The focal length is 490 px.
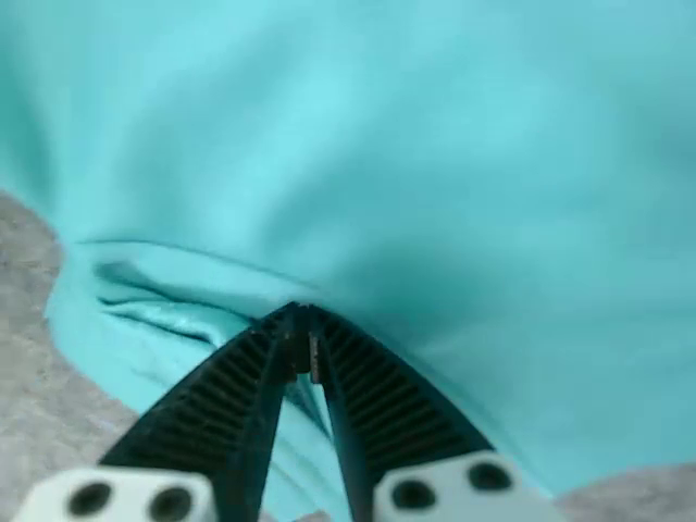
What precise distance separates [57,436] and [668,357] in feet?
0.617

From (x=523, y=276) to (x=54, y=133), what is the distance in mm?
111

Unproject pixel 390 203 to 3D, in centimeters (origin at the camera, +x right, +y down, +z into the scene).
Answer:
(1.1, -1.1, 11.1)

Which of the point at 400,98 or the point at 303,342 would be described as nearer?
the point at 400,98

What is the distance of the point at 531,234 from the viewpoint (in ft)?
0.366

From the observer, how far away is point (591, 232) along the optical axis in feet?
0.361

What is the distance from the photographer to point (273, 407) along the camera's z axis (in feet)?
0.349

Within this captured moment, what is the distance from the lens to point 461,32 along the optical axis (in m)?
0.090

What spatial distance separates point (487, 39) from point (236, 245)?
0.230 ft

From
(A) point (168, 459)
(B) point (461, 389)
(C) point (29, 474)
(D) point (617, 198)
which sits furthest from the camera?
(C) point (29, 474)

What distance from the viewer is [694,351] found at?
4.91 inches

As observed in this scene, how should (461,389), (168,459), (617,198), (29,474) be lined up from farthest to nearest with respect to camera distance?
1. (29,474)
2. (461,389)
3. (617,198)
4. (168,459)

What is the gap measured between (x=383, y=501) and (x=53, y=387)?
0.411 feet

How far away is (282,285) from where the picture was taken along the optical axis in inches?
4.90

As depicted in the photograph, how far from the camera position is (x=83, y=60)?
0.324ft

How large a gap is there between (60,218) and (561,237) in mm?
117

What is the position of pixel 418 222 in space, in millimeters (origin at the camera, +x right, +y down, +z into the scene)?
(17, -7, 112)

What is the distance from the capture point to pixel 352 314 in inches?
5.04

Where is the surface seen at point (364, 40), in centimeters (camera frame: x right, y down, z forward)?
(0.4, -4.0, 9.3)

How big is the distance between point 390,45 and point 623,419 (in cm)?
12.2

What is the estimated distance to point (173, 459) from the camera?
0.272 feet

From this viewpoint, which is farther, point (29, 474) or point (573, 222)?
point (29, 474)
